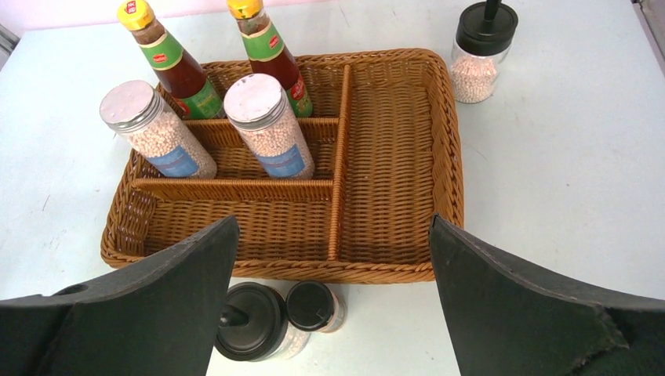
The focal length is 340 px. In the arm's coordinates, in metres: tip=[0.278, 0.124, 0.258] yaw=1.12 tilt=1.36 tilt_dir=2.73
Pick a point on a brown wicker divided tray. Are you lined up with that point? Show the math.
Brown wicker divided tray: at (333, 227)
Where the gripper would land, going straight down: (373, 304)
Gap right in the image: about -0.032 m
Gap up in the image: about 0.068 m
Image right, in the arm's axes = (cos(yaw), sin(yaw)) = (cos(1.12), sin(1.12)) = (0.436, 0.900)
Image up, in the arm's axes = (-sin(yaw), cos(yaw)) = (-0.900, 0.436)
Move = gap right * image right + gap up * image up = -0.032 * (0.436, 0.900) + 0.068 * (-0.900, 0.436) = (-0.075, 0.001) m
Goal = tip + move = (0.278, 0.124) + (-0.075, 0.001) = (0.203, 0.125) m
Distance to move = sqrt((-0.075)^2 + 0.001^2) = 0.075 m
Lined up (within 0.02 m)? 0.075 >= 0.02, so no
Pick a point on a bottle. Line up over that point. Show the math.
Bottle: at (183, 78)
Where the gripper would land, going straight down: (373, 304)
Gap right in the image: about -0.201 m
Gap up in the image: about 0.244 m
Image right, in the arm's axes = (cos(yaw), sin(yaw)) = (cos(1.12), sin(1.12)) = (0.436, 0.900)
Image up, in the arm's axes = (-sin(yaw), cos(yaw)) = (-0.900, 0.436)
Move = gap right * image right + gap up * image up = -0.201 * (0.436, 0.900) + 0.244 * (-0.900, 0.436) = (-0.307, -0.075) m
Goal = tip + move = (0.278, 0.124) + (-0.307, -0.075) = (-0.029, 0.049) m
Distance to move = sqrt((-0.307)^2 + (-0.075)^2) = 0.316 m
Lined up before the move (within 0.02 m)? 0.316 >= 0.02, so no
